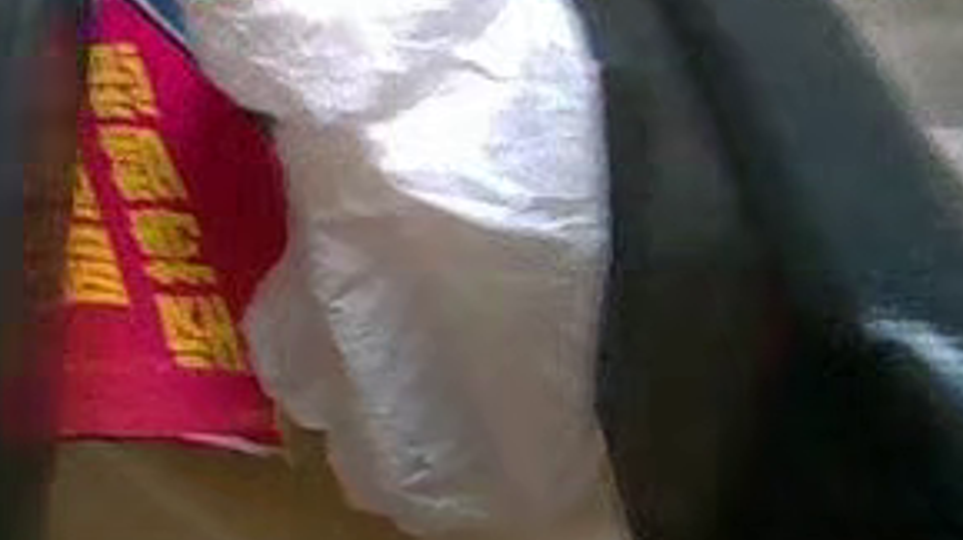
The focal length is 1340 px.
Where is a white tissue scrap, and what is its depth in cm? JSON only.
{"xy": [391, 18], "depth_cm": 8.4}
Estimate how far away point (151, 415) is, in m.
0.102
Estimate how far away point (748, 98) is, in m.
0.066
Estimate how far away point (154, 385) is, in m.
0.102
